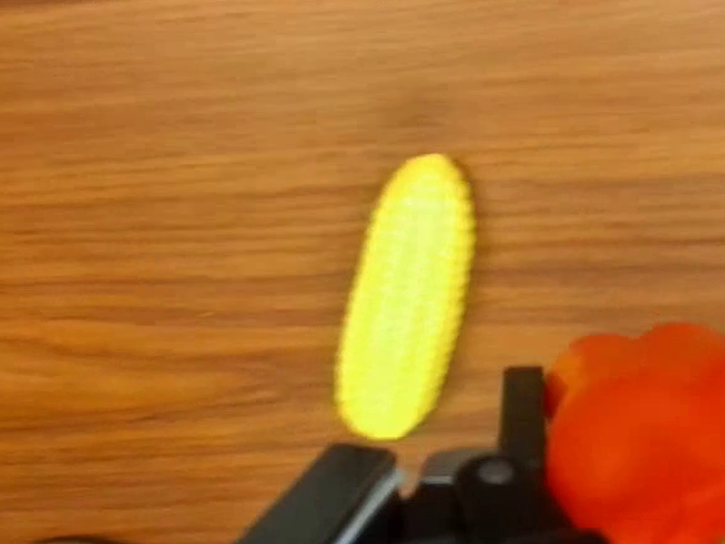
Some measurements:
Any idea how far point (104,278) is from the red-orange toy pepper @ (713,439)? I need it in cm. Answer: ~23.8 centimeters.
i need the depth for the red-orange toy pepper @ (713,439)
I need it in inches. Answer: ~4.6 inches.
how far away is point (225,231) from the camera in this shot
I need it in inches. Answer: ~12.0 inches.
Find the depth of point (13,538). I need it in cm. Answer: ~36.0 centimeters.
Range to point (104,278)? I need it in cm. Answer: ~31.7 centimeters.
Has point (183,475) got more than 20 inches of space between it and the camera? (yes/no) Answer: No.
